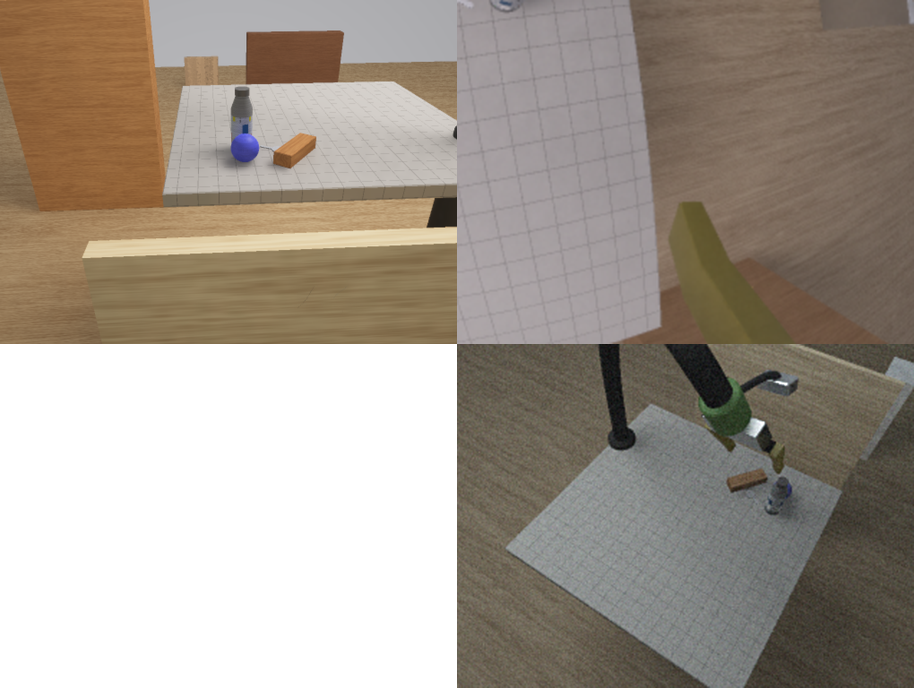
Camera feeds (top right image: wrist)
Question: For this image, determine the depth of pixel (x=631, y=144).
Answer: Approximately 50 cm.

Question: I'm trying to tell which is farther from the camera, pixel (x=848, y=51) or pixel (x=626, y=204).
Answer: Pixel (x=848, y=51).

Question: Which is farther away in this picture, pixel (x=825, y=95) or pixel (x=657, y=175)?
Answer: Pixel (x=825, y=95).

